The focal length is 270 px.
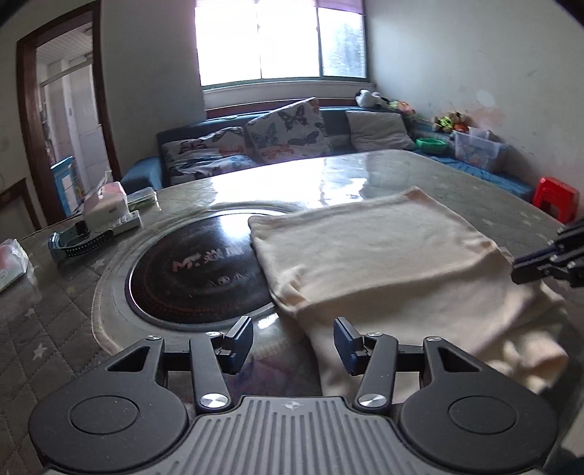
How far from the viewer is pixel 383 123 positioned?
209.3cm

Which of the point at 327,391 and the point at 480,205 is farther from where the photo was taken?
the point at 480,205

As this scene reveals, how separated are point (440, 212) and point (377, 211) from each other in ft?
0.32

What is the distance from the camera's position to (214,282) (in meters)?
0.27

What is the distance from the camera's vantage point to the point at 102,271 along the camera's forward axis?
0.963 feet

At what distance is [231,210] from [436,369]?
15.39 inches

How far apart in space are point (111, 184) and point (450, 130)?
96.63 inches

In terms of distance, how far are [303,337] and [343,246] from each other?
133mm

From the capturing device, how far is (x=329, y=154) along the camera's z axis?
200.5 centimetres

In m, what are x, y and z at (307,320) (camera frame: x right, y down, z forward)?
(0.009, 0.046, 0.193)

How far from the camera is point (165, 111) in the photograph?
1679mm

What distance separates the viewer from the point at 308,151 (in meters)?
1.93

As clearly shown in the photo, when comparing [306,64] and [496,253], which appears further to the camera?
[306,64]

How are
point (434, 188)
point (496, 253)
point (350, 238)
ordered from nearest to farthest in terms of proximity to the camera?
point (496, 253) < point (350, 238) < point (434, 188)

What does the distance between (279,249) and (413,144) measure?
7.318 ft

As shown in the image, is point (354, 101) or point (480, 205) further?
point (354, 101)

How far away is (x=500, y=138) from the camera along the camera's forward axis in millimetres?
1556

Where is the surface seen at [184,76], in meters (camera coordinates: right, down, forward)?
(-0.835, -1.362, 1.596)

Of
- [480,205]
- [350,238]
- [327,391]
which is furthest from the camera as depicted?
[480,205]

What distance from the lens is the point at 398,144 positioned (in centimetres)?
204.9

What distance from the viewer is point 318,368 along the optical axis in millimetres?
177

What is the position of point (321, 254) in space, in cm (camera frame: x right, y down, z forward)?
(2.9, -0.3, 29.1)

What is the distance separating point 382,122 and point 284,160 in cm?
99.9
